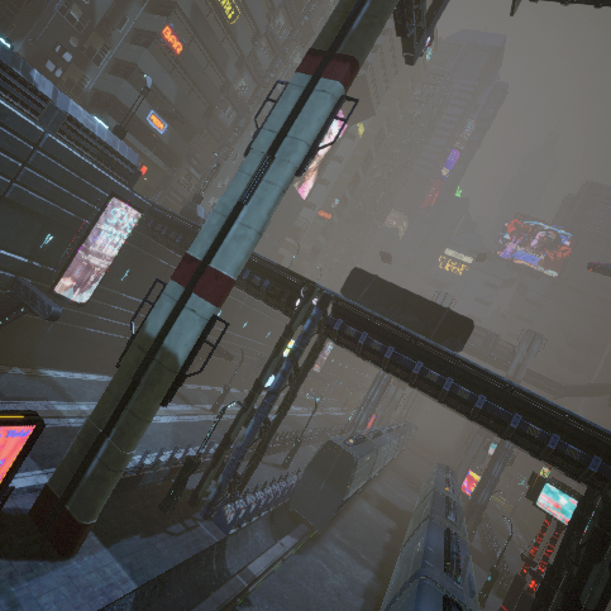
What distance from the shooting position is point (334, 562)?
2549 centimetres

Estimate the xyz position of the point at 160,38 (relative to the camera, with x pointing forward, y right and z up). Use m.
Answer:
(29.73, -11.55, 21.17)

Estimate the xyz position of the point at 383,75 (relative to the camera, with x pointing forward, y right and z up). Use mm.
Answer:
(60167, 11985, 35667)

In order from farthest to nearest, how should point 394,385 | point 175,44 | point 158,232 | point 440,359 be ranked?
point 394,385, point 175,44, point 158,232, point 440,359

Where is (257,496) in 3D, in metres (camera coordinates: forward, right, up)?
(23.31, -2.74, -10.43)

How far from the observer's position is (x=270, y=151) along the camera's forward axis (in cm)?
1387

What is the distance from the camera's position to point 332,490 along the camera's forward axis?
2538 centimetres

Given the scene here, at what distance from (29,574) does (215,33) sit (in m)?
39.1

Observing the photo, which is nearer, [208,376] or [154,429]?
[154,429]

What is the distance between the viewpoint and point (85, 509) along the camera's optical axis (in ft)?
42.8

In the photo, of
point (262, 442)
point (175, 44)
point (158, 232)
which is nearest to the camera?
point (262, 442)

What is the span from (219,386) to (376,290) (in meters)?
25.4

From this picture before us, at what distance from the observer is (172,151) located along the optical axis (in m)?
36.1

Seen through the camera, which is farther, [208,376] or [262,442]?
[208,376]

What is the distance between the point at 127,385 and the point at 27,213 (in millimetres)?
11892

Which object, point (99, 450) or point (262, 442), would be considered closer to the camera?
point (99, 450)

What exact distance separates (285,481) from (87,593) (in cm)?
1609

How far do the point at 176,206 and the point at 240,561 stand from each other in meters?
34.8

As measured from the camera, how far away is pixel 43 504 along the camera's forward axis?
1354 centimetres

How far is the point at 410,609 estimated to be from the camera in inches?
575

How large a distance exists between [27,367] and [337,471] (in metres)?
19.3

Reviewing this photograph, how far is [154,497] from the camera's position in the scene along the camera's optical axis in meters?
18.8

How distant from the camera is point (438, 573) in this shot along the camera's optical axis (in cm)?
2073
